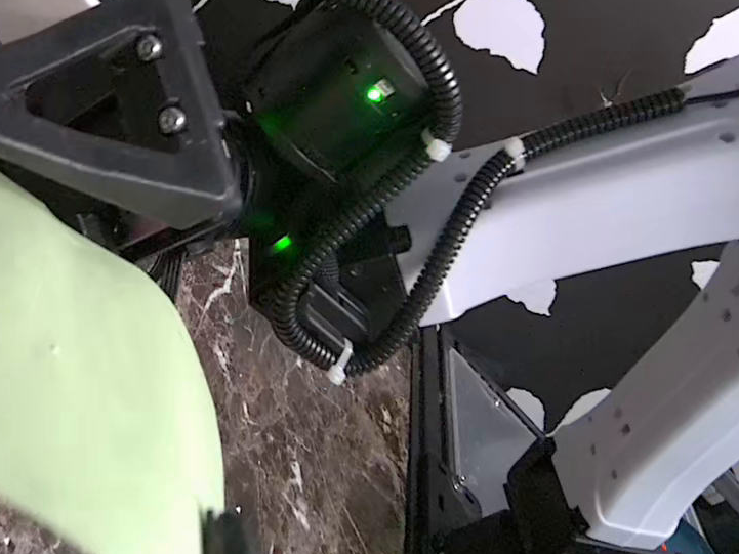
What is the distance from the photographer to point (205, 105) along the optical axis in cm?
17.3

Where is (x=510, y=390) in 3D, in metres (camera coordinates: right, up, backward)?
(0.151, -0.116, -0.919)

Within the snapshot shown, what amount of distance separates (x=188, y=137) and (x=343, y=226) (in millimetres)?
102

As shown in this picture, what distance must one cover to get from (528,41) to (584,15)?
0.167 feet

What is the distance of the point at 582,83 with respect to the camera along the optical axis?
71.8cm

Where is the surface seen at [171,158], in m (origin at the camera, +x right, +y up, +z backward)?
(-0.050, 0.028, -0.166)

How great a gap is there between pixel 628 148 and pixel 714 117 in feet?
0.10

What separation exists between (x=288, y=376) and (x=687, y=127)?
1.156 feet

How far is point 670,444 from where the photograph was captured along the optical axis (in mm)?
423

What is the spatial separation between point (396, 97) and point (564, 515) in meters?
0.33

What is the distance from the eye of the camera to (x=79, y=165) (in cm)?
14.9

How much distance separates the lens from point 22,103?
147 mm

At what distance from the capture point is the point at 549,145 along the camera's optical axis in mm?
307

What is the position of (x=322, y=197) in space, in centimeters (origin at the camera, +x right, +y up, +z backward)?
(-2.0, 2.9, -26.7)

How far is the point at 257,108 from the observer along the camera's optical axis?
0.787 ft

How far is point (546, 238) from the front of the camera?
1.009 ft

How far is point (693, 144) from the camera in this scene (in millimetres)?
291
